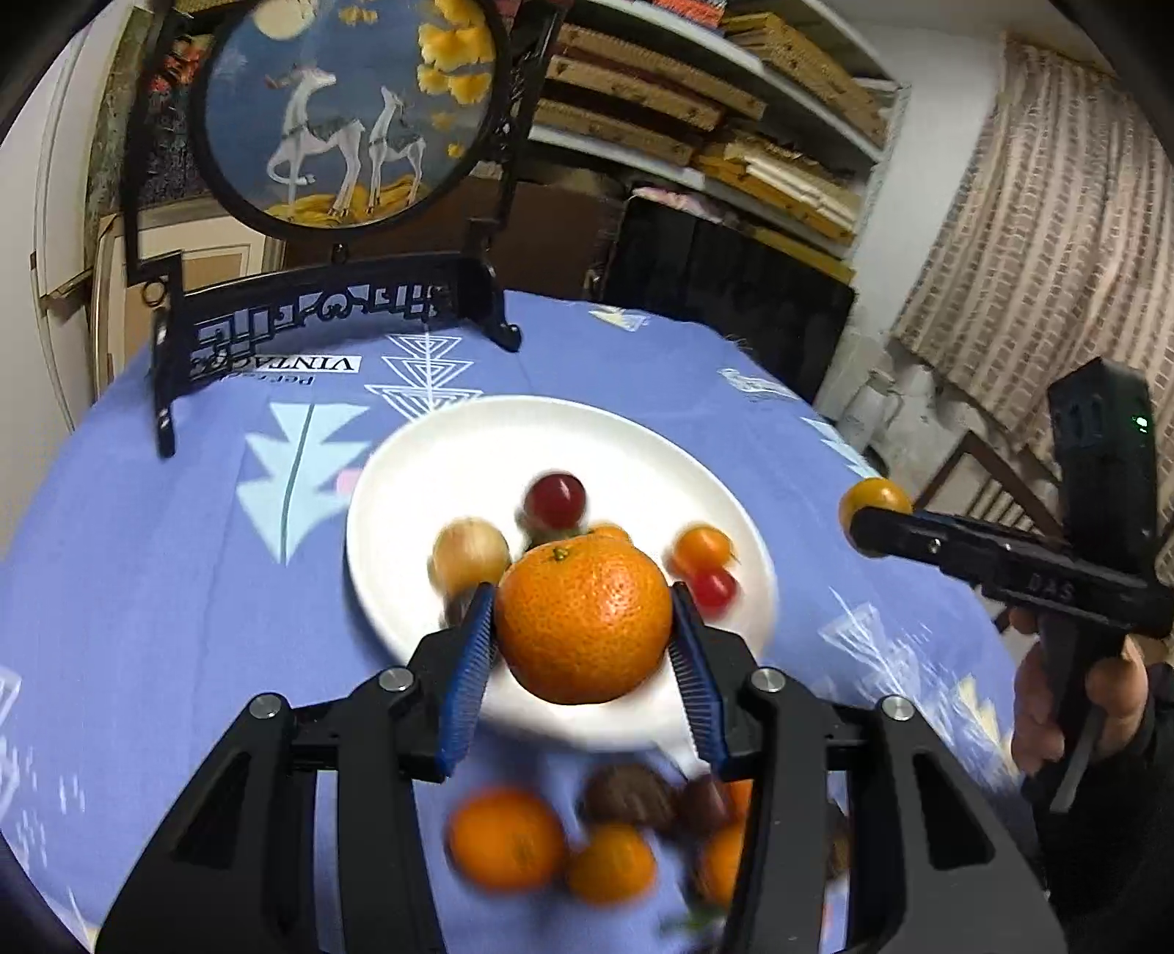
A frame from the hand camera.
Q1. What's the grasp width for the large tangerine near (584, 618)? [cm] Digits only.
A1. 4.3

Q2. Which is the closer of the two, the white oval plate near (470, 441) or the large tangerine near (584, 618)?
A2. large tangerine

